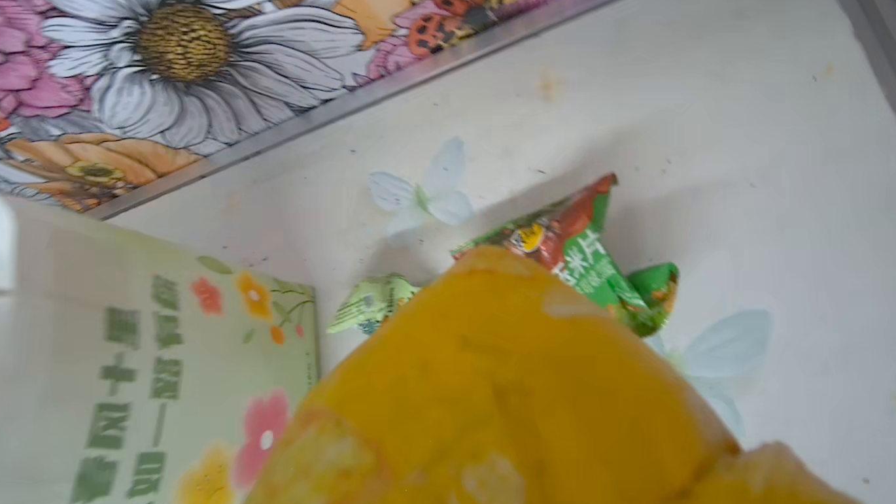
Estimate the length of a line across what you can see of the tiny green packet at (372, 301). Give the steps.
Real size ≈ 6.8 cm
Opposite edges: (340, 331), (402, 275)
Apparent size = √((402 − 340)² + (331 − 275)²) = 84 px
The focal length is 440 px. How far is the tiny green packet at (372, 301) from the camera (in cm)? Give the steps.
Depth = focal length × real size / apparent size = 440 × 6.8 / 84 = 35.6 cm
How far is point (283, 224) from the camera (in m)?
0.483
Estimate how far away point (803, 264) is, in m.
0.286
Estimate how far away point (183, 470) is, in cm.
24.8
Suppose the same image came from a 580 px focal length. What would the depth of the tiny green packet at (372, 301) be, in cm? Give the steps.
Depth = focal length × real size / apparent size = 580 × 6.8 / 84 = 47.0 cm
